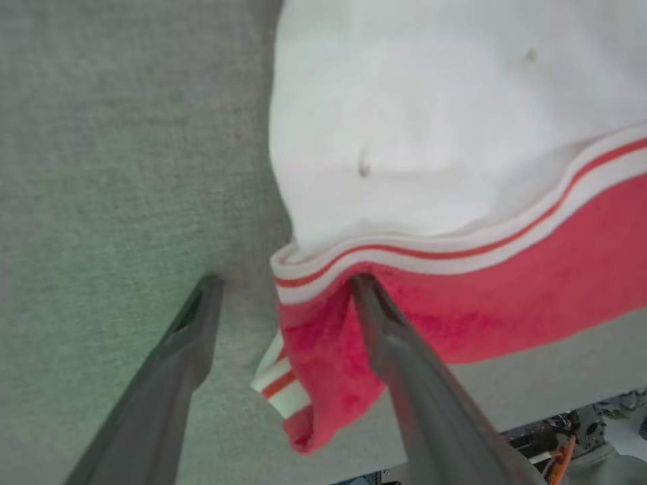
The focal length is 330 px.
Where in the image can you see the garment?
(468, 169)

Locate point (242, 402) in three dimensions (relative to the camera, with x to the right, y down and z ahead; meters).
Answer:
(-0.027, 0.053, 0.108)

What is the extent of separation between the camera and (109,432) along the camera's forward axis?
5.3 centimetres

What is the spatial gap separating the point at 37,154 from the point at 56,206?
12mm

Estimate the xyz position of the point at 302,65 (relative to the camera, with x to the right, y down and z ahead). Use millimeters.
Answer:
(-5, -41, 73)

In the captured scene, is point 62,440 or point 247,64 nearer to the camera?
point 247,64

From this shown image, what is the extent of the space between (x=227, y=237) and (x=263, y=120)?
1.20 inches

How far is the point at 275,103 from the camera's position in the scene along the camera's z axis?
75 mm

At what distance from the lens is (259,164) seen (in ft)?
0.257

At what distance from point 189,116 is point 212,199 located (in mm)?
20

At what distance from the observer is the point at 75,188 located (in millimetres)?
71

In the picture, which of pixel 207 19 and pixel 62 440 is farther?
pixel 62 440

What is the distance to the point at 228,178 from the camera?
0.255 ft

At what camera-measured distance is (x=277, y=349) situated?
0.102 m

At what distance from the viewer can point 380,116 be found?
83 mm

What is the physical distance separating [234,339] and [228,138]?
0.057 m

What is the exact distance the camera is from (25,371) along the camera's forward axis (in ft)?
0.278
